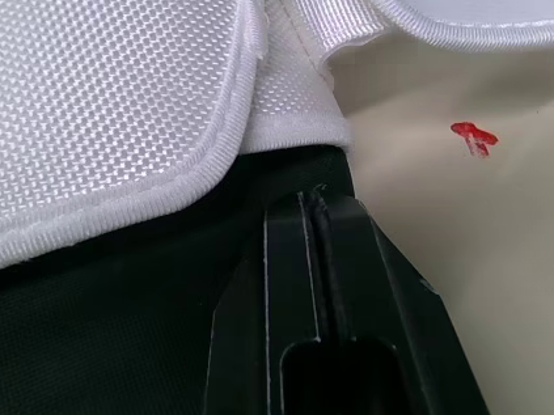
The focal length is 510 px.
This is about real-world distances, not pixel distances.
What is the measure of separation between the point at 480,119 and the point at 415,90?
0.71 inches

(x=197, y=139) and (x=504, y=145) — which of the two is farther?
(x=504, y=145)

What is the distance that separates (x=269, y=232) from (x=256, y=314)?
16mm

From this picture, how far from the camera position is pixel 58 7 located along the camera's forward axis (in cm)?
8.8

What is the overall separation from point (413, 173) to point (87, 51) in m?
0.076

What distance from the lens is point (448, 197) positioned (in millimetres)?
117

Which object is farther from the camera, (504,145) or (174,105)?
(504,145)

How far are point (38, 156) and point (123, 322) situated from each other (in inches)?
1.19

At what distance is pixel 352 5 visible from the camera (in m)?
0.105

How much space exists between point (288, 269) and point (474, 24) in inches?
2.84

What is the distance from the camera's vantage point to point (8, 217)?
78mm

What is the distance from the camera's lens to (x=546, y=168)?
4.70 inches

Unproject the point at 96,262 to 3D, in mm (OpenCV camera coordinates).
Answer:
(-30, 9, 86)

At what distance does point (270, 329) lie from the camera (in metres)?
0.062

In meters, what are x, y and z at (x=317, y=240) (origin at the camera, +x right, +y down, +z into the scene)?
(0.006, 0.005, 0.077)

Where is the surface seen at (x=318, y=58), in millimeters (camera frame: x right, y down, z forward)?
(9, -32, 107)

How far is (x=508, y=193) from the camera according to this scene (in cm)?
11.7

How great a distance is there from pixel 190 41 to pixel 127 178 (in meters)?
0.028

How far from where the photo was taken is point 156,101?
0.083 metres

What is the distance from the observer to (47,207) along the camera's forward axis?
7.8 centimetres

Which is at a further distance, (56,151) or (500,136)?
(500,136)
